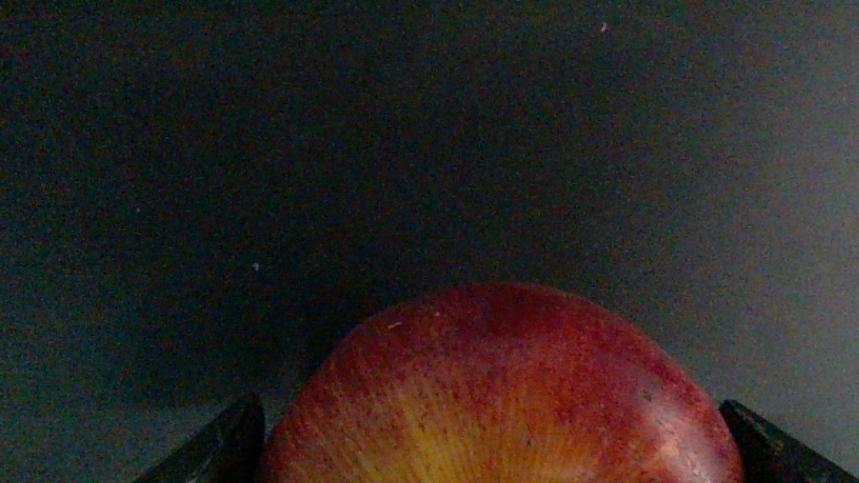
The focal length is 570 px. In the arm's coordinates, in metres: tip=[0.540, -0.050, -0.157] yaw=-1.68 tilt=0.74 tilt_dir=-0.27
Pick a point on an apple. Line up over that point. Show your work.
Apple: pixel (499, 426)
Spot straight below the gripper: (486, 417)
Offset right in the image ≈ -0.005 m (measured in the arm's xy plane; from this camera angle, the point appears right of the landing spot)
Offset up in the image ≈ -0.001 m
Image right, in the arm's axes = (cos(yaw), sin(yaw)) = (cos(-1.68), sin(-1.68)) = (-0.109, -0.994)
Image up, in the arm's axes = (-sin(yaw), cos(yaw)) = (0.994, -0.109)
Move = offset right · image right + offset up · image up = -0.005 · (-0.109, -0.994) + (-0.001) · (0.994, -0.109) = (0.000, 0.005) m
New position = tip + move = (0.540, -0.050) + (0.000, 0.005) = (0.540, -0.045) m
Length of the move = √(0.000² + 0.005²) = 0.005 m
Lined up already (within 0.02 m)? 0.005 < 0.02, so yes
